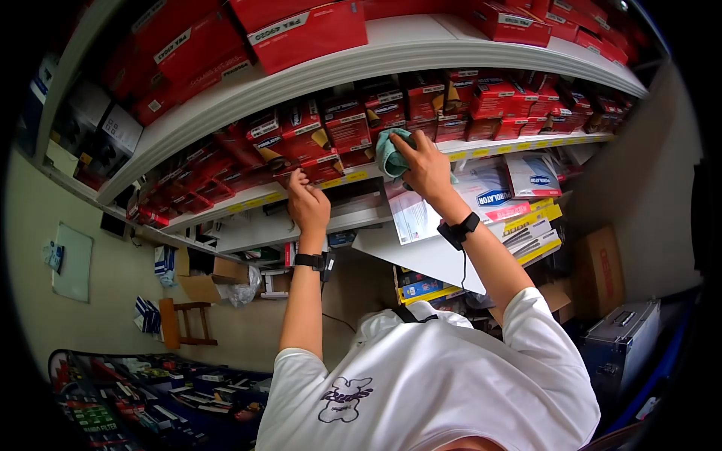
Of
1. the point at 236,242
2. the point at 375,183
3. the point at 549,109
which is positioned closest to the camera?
the point at 549,109

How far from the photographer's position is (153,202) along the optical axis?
0.449 metres

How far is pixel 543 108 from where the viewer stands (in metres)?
0.375

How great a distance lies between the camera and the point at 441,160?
0.403m

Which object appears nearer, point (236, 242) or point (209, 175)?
point (209, 175)

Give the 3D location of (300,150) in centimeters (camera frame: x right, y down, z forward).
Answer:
(-10.7, -12.7, 41.9)

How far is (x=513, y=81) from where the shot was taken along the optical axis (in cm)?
35.6

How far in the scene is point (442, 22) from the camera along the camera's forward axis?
0.835ft

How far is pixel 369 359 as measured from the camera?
321 mm

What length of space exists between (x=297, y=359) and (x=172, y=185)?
476 mm

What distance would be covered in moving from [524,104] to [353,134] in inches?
15.29

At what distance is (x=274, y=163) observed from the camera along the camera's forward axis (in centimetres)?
44.8

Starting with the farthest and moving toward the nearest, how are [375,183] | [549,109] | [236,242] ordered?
[236,242] → [375,183] → [549,109]

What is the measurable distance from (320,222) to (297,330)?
223 millimetres

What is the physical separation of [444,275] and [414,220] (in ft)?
0.894

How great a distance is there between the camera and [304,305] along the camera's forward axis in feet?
1.373

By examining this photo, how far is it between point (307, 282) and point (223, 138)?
1.075 feet

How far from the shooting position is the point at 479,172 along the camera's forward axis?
2.618 feet

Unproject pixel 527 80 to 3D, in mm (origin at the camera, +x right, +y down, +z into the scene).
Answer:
(373, -299, 334)

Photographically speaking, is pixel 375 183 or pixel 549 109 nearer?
pixel 549 109

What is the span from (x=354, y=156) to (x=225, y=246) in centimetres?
75.4

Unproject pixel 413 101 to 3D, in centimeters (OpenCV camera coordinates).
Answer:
(10.7, -21.8, 38.8)

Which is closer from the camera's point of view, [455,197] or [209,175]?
[455,197]
